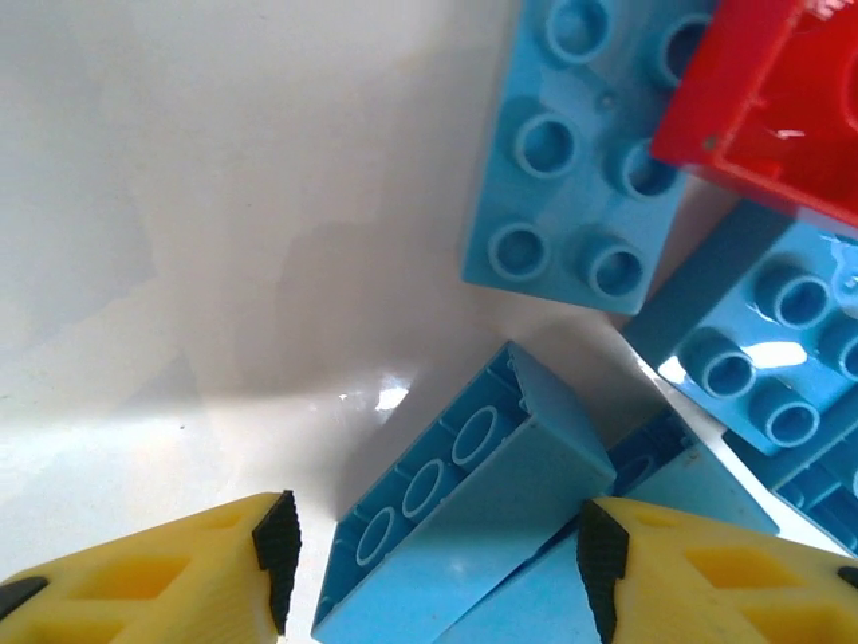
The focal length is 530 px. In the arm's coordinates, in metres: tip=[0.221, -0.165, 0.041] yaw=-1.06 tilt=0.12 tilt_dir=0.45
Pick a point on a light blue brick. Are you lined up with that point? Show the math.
Light blue brick: pixel (469, 523)
Spot straight below the gripper: (438, 517)
Gap right in the image ≈ 0.005 m
Gap up in the image ≈ 0.002 m
Image right, in the arm's axes = (cos(yaw), sin(yaw)) = (cos(-1.06), sin(-1.06)) = (0.489, -0.872)
Image up, in the arm's axes = (-sin(yaw), cos(yaw)) = (0.872, 0.489)
Move = gap right × image right + gap up × image up = 0.005 × (0.489, -0.872) + 0.002 × (0.872, 0.489) = (0.004, -0.003) m
Target = tip + move = (0.221, -0.165) + (0.004, -0.003) = (0.225, -0.168) m
Distance to move = √(0.004² + (-0.003)²) = 0.005 m
Lined up (within 0.02 m)? 0.005 < 0.02, so yes
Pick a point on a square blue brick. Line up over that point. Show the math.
Square blue brick: pixel (570, 161)
Spot straight below the gripper: (438, 517)
Gap right in the image ≈ 0.020 m
Gap up in the image ≈ 0.061 m
Image right, in the arm's axes = (cos(yaw), sin(yaw)) = (cos(-1.06), sin(-1.06)) = (0.489, -0.872)
Image up, in the arm's axes = (-sin(yaw), cos(yaw)) = (0.872, 0.489)
Move = gap right × image right + gap up × image up = 0.020 × (0.489, -0.872) + 0.061 × (0.872, 0.489) = (0.063, 0.012) m
Target = tip + move = (0.221, -0.165) + (0.063, 0.012) = (0.284, -0.153) m
Distance to move = √(0.063² + 0.012²) = 0.064 m
Lined up already (within 0.02 m)? 0.064 ≥ 0.02, so no
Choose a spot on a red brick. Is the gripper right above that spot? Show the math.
Red brick: pixel (778, 94)
Spot straight below the gripper: (438, 517)
Gap right in the image ≈ 0.038 m
Gap up in the image ≈ 0.068 m
Image right, in the arm's axes = (cos(yaw), sin(yaw)) = (cos(-1.06), sin(-1.06)) = (0.489, -0.872)
Image up, in the arm's axes = (-sin(yaw), cos(yaw)) = (0.872, 0.489)
Move = gap right × image right + gap up × image up = 0.038 × (0.489, -0.872) + 0.068 × (0.872, 0.489) = (0.078, 0.000) m
Target = tip + move = (0.221, -0.165) + (0.078, 0.000) = (0.299, -0.165) m
Distance to move = √(0.078² + 0.000²) = 0.078 m
Lined up (within 0.02 m)? 0.078 ≥ 0.02, so no
